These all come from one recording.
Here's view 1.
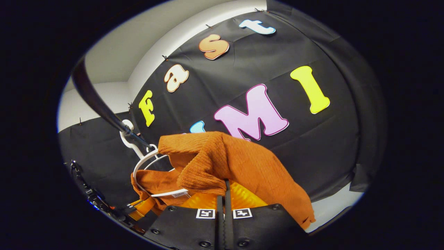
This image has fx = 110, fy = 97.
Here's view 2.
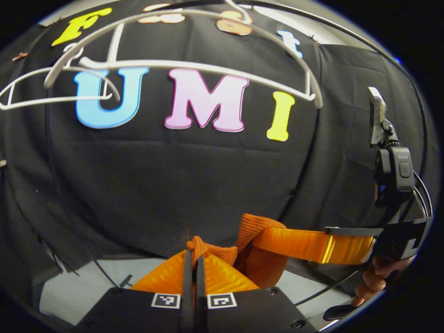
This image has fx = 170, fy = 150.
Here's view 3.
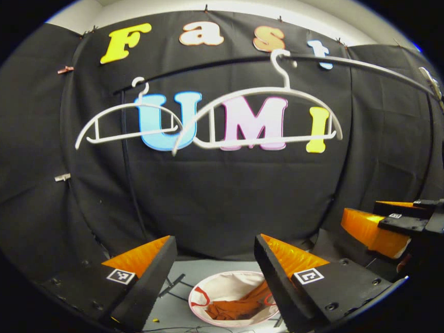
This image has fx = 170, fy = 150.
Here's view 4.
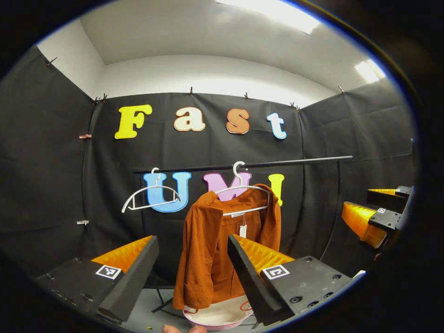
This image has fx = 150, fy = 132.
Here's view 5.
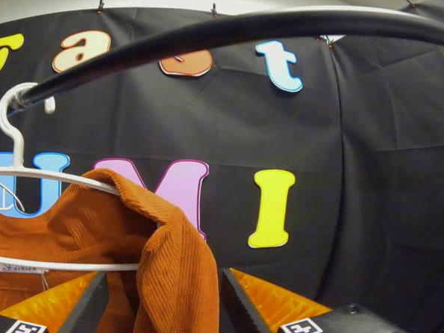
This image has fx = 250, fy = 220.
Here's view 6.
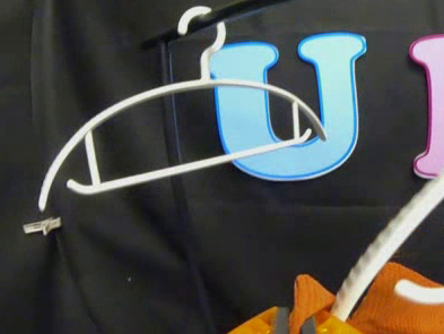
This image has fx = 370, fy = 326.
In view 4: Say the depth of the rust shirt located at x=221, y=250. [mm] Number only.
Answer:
464
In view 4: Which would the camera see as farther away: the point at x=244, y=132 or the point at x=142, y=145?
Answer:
point at x=244, y=132
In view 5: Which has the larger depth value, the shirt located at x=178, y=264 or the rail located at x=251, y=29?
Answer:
shirt
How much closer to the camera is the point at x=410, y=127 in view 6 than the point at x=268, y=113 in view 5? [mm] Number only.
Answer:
208
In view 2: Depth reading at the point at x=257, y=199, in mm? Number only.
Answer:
939
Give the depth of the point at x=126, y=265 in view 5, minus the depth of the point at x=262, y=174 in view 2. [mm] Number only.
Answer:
-714
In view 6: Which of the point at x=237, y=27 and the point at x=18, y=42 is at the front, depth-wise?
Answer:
point at x=237, y=27
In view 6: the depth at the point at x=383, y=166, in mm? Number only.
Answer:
639
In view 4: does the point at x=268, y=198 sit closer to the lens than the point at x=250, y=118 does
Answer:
Yes
